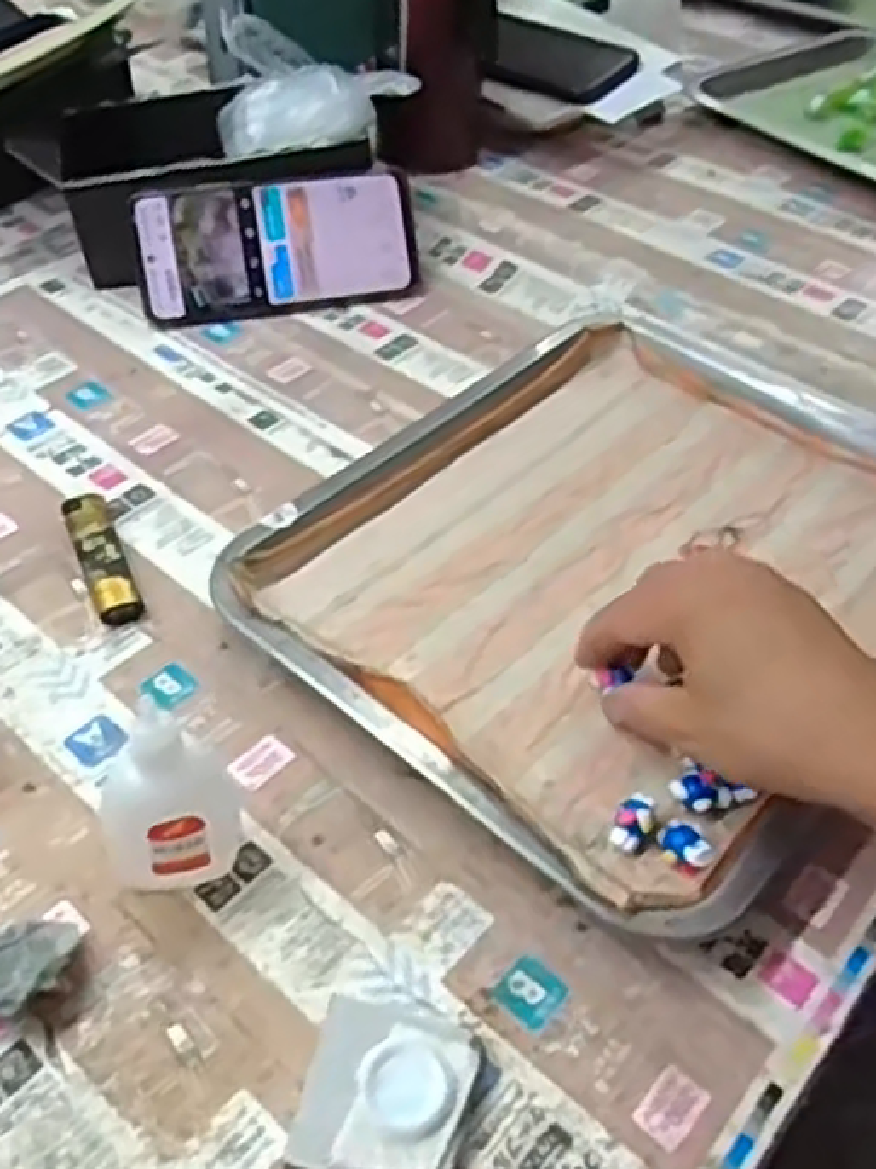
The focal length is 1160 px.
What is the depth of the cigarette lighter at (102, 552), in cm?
53.4
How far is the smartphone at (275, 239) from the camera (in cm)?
70.1
